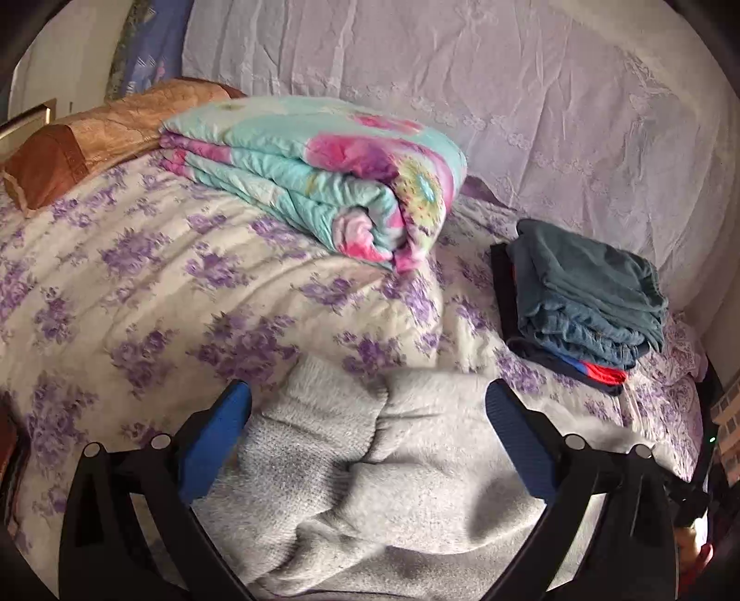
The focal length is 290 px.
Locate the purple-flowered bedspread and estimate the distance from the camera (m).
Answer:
(138, 286), 0.175 m

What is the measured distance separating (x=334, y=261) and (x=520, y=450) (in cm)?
24.2

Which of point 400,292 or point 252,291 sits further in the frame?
point 400,292

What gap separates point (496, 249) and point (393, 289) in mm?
281

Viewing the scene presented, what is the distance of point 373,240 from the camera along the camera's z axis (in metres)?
0.293

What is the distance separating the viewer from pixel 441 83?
47.0 centimetres

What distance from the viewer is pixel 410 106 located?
0.526 meters

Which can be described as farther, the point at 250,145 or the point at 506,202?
the point at 506,202

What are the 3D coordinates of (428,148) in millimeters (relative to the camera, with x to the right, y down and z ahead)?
(91, -234, 379)

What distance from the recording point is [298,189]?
0.949 ft

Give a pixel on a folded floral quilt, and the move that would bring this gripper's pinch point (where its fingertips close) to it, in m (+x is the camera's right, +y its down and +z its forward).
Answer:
(323, 171), offset (-0.047, -0.176, 0.150)

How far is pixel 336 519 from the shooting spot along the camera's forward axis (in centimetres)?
11.2

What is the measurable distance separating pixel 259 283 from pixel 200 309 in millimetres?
56

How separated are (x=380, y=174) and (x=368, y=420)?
0.722ft

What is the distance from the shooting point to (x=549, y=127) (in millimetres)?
446

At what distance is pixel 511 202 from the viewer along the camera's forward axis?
0.587 metres

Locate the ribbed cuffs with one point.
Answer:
[323,407]

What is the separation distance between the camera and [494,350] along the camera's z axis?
285 mm

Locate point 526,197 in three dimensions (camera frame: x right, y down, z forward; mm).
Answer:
(373, -247, 562)

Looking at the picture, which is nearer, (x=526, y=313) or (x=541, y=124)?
(x=526, y=313)

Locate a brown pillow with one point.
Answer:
(92, 138)
